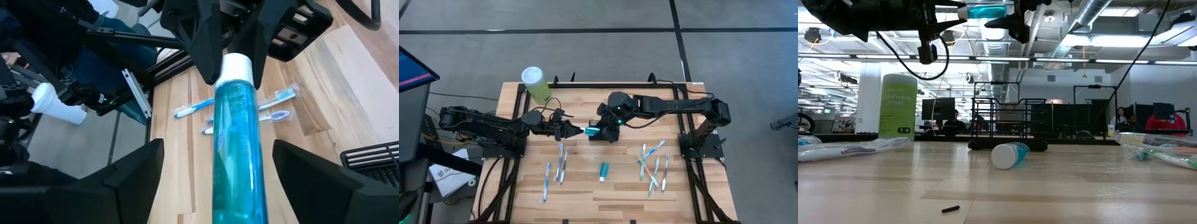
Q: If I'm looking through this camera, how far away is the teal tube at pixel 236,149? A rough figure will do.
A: It's roughly 9 centimeters from the lens.
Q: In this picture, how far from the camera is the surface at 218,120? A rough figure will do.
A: Close to 10 centimeters.
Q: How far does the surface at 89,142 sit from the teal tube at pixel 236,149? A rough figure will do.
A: Close to 275 centimeters.
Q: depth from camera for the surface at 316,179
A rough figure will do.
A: Somewhere near 7 centimeters.
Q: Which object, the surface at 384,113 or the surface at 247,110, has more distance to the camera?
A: The surface at 384,113.
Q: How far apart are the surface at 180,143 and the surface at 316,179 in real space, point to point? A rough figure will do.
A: It's about 41 centimeters.
